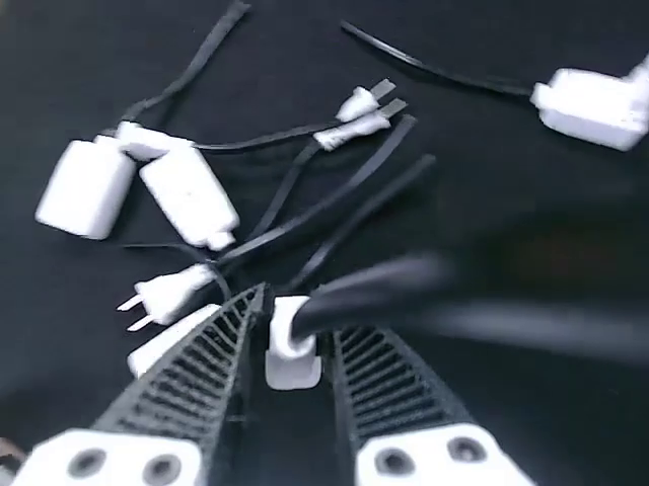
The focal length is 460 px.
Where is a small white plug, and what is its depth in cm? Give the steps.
Pixel: (163, 294)
Edge pixels: (160, 276), (173, 317)
Apparent span = sqrt((173 - 160)**2 + (317 - 276)**2) = 43 px
Real span ~ 2.3 cm
Depth = focal length * real span / apparent span = 460 * 2.3 / 43 = 24.6 cm
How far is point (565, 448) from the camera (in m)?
0.21
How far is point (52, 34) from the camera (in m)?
0.31
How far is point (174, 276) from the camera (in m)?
0.24
